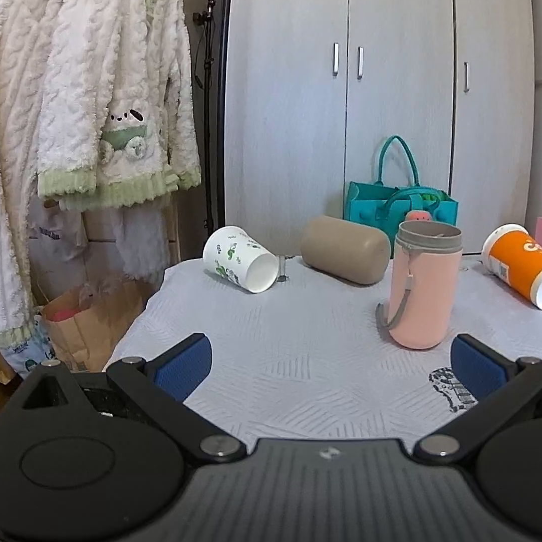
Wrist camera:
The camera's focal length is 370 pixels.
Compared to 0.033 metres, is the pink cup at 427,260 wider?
yes
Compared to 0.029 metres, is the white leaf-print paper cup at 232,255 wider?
yes
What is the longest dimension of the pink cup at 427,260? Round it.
~0.12 metres
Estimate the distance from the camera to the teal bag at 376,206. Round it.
~0.91 metres
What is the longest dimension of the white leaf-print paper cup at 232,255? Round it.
~0.10 metres
